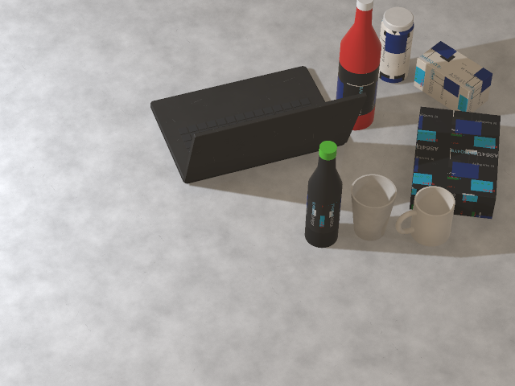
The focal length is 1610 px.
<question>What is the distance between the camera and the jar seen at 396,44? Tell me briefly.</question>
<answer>Its depth is about 3.09 m.</answer>
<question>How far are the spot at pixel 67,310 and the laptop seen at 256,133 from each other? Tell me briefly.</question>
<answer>0.46 m</answer>
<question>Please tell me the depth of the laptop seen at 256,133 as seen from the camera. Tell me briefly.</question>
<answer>About 2.87 m from the camera.</answer>
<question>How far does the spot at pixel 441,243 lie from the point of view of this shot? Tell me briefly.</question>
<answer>I'd say 2.89 m.</answer>
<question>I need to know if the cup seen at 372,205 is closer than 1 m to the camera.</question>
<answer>no</answer>
